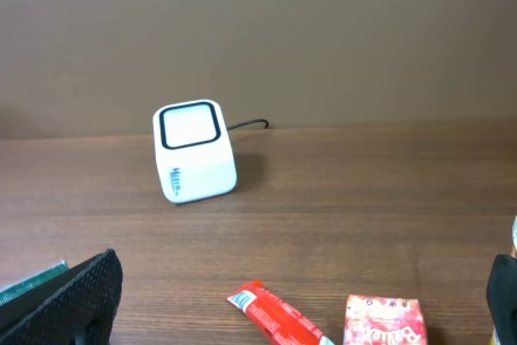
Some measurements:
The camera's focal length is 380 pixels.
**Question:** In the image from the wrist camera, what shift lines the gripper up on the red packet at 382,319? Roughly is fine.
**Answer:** Right by 5 centimetres, down by 16 centimetres.

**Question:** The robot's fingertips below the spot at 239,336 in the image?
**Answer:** No.

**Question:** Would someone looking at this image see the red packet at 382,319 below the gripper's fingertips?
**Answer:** Yes.

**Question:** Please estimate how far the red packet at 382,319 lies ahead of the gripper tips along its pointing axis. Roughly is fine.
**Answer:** 12 centimetres.

